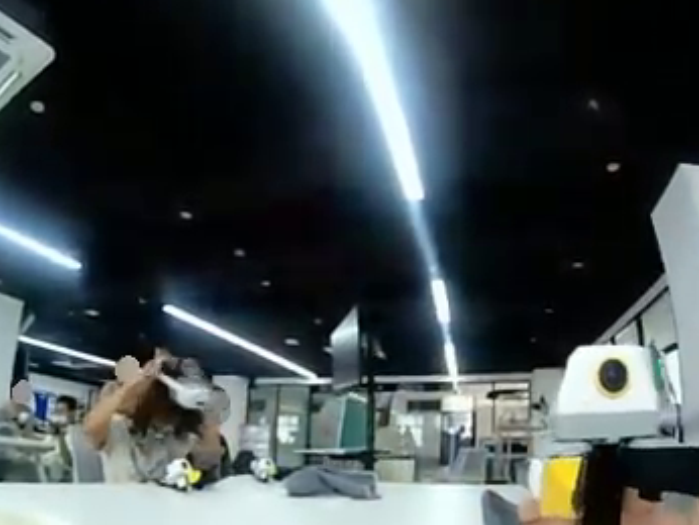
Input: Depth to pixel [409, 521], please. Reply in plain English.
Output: 0.75 meters, roughly.
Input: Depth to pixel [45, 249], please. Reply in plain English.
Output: 3.35 meters, roughly.
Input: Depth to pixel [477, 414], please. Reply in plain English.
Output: 5.05 meters, roughly.
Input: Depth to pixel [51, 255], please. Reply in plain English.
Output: 3.46 meters, roughly.
